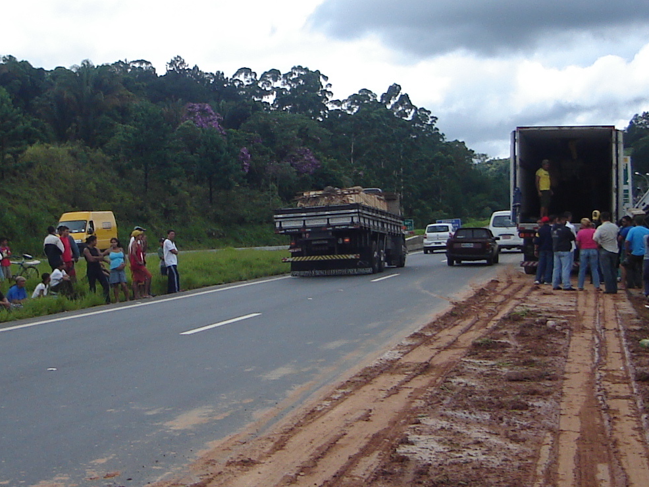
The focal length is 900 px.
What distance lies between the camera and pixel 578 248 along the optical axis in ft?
66.5

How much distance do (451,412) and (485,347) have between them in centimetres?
377

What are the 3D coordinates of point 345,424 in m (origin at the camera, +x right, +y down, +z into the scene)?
(0.15, 1.38, 7.10)

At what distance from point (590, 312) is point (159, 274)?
11973 millimetres

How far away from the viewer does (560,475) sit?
586cm

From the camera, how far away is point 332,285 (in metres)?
22.1

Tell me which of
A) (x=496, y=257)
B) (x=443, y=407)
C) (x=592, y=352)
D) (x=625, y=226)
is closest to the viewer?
(x=443, y=407)

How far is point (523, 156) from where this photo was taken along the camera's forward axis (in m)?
23.6

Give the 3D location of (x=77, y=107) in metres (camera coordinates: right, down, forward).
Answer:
(-16.87, -9.31, 59.81)

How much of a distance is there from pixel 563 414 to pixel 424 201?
69854 millimetres

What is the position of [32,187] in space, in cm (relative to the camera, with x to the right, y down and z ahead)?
(-1548, -293, 4624)

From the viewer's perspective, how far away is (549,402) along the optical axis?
26.4 feet

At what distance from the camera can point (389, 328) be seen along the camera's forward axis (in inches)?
519

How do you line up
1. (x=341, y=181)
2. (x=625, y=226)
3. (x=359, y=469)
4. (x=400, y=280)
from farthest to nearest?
1. (x=341, y=181)
2. (x=400, y=280)
3. (x=625, y=226)
4. (x=359, y=469)

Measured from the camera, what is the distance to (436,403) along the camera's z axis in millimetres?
7844

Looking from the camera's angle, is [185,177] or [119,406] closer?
[119,406]

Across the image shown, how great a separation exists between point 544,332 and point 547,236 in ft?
28.3

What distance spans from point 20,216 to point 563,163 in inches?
1082

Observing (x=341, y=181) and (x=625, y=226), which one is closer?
(x=625, y=226)

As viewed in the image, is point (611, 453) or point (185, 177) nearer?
point (611, 453)

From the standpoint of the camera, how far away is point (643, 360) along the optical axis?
10.3 m

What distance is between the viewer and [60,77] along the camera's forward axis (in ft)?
201

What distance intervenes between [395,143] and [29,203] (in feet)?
121
